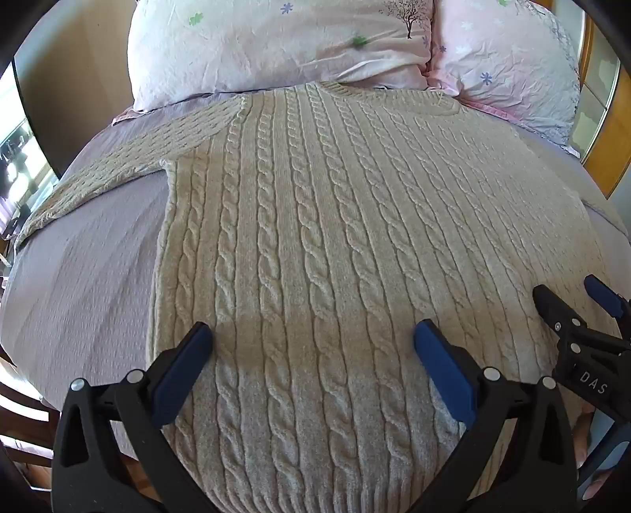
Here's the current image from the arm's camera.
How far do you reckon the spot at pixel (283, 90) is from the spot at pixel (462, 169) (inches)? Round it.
10

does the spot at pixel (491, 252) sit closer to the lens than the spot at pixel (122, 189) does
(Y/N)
Y

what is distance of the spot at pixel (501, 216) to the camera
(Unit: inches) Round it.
6

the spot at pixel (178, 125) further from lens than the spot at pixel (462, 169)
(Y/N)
Y

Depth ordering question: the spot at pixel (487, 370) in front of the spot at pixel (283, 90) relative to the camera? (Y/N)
Y

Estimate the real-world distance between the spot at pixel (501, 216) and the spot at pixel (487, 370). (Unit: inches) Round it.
6

